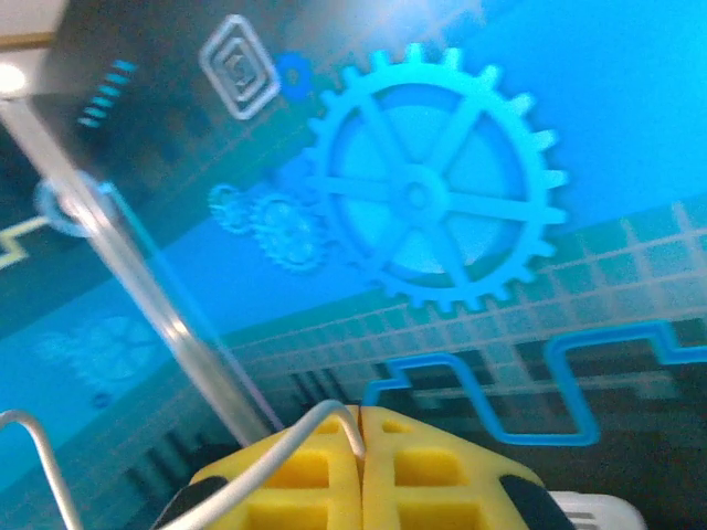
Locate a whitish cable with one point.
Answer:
(268, 464)

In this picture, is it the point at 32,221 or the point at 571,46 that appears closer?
the point at 571,46

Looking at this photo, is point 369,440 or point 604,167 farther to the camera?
point 604,167

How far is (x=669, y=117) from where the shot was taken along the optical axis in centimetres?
31.3

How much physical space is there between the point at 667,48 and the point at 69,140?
2.815 feet

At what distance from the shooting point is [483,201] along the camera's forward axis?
0.422 metres

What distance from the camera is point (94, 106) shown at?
0.669 m

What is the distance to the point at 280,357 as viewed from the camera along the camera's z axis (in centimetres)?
74.7

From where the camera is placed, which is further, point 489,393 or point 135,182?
point 135,182

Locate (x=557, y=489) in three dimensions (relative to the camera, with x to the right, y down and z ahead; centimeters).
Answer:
(26.1, 28.4, 55.2)

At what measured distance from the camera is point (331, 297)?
60.3cm

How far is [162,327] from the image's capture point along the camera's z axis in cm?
84.0

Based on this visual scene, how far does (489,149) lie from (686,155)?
14.7cm

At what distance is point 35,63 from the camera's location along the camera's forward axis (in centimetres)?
69.3

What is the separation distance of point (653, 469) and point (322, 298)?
437mm

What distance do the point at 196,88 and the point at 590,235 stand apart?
483 mm

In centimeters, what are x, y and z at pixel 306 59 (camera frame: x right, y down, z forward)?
(-5.0, -21.8, 44.5)

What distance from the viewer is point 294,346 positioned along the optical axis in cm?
70.8
